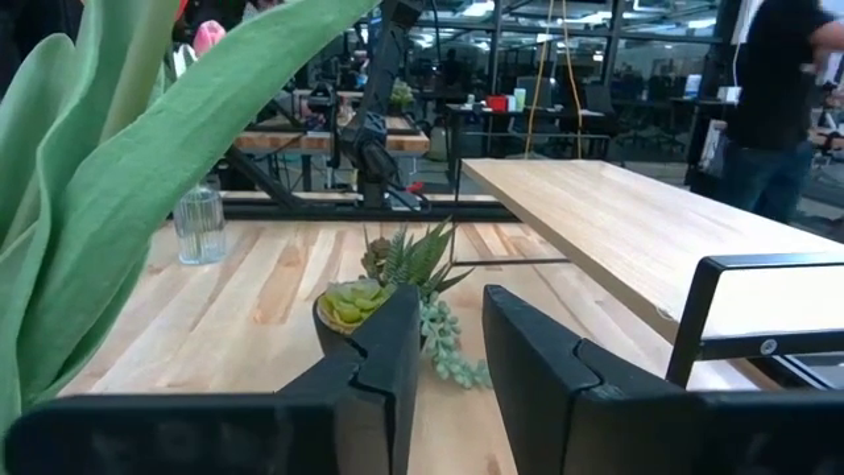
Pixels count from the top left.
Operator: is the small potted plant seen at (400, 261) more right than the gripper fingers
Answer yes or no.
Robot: No.
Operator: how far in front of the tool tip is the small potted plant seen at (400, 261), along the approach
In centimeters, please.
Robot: 23.7 cm.
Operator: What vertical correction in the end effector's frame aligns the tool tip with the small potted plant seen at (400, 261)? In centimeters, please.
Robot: Down 9.3 cm.
